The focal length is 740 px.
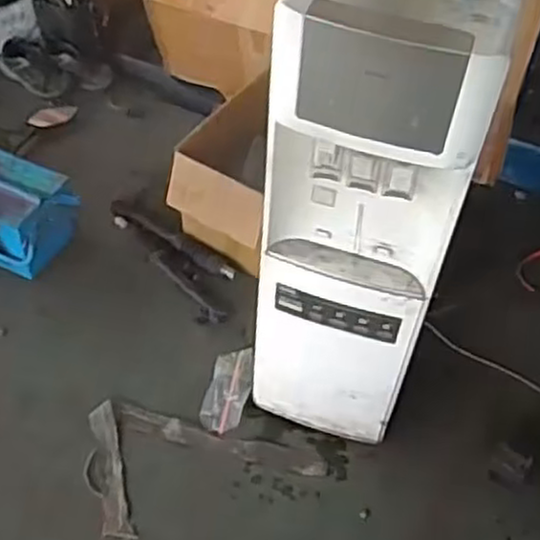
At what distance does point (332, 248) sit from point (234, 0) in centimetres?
117.0

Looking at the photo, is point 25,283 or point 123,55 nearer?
point 25,283

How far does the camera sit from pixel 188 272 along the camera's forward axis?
189.9 cm

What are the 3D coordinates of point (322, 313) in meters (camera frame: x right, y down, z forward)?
(0.099, 0.082, 1.387)

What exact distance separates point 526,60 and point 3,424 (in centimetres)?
148.2

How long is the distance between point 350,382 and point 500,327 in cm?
61.3

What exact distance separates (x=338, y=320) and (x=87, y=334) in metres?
0.74

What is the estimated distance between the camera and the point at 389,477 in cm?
160.4

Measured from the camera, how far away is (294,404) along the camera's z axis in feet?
5.54

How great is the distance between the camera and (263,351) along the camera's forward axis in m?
1.72

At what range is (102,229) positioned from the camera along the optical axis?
1983 millimetres

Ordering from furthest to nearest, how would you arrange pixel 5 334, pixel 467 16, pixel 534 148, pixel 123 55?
pixel 123 55, pixel 534 148, pixel 5 334, pixel 467 16

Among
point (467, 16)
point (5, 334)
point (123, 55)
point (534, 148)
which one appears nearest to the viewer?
point (467, 16)

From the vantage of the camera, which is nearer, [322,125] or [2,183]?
[322,125]

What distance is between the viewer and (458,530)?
5.084 feet

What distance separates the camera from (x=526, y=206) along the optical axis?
2.27 meters

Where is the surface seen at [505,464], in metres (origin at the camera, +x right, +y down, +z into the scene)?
(0.521, 0.431, 1.634)

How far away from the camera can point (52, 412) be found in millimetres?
1715

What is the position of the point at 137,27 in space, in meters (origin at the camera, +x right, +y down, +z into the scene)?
(-0.456, -0.836, 2.527)

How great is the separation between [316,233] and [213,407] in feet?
2.01

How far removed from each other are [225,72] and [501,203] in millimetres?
964

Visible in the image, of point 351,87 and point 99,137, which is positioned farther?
point 99,137

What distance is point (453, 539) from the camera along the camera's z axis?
154.2 cm
